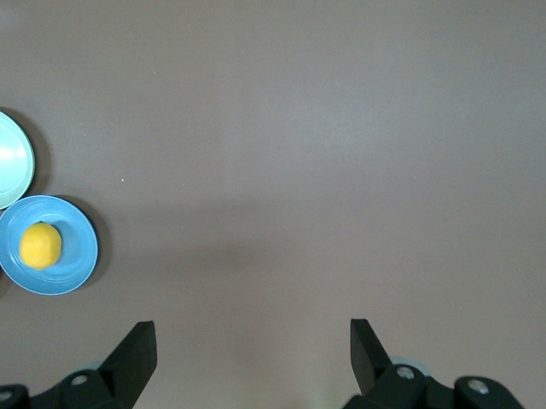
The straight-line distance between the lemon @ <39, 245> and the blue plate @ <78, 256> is 71 mm.
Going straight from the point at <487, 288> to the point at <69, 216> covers 837 mm.
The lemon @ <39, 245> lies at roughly 592 mm from the camera.
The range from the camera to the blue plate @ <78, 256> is 645 mm.
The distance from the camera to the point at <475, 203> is 635 mm.
